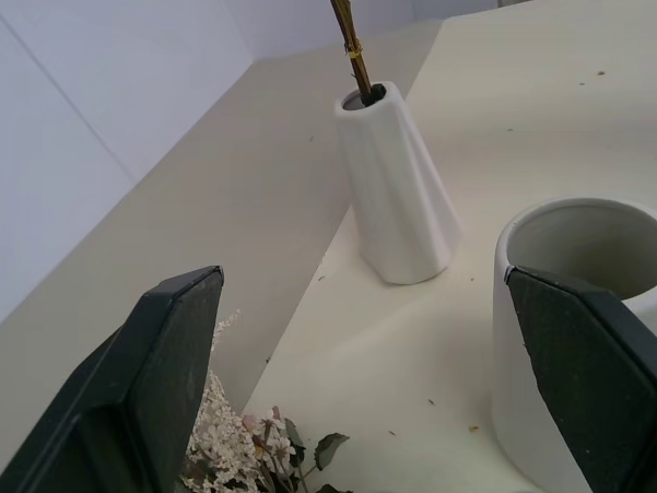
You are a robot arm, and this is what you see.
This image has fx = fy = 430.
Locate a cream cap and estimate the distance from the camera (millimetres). No cream cap in view.
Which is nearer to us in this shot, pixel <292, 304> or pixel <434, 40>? pixel <292, 304>
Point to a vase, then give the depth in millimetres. <394, 187>, 287 mm
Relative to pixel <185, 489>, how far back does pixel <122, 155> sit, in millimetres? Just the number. 460
